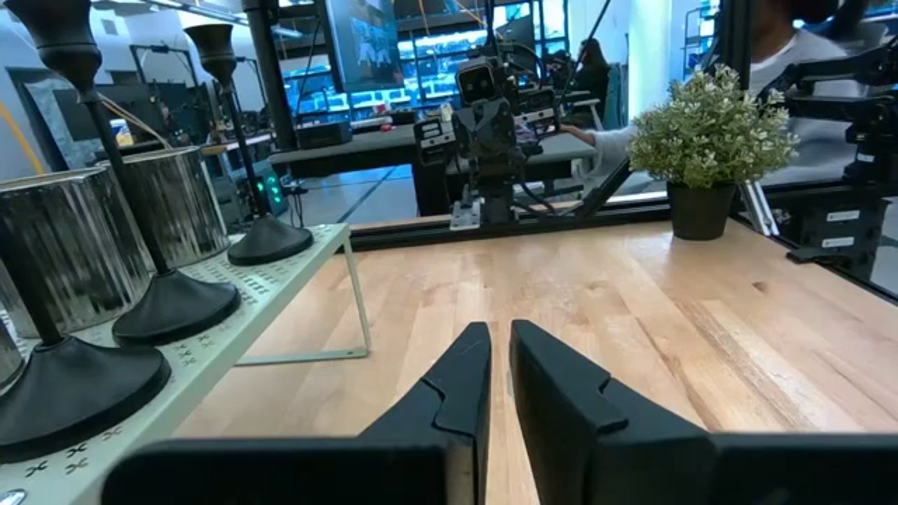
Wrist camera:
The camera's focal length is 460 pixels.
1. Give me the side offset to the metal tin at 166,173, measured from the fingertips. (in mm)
My estimate is 234 mm to the left.
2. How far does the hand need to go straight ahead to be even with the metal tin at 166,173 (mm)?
About 255 mm along the axis.
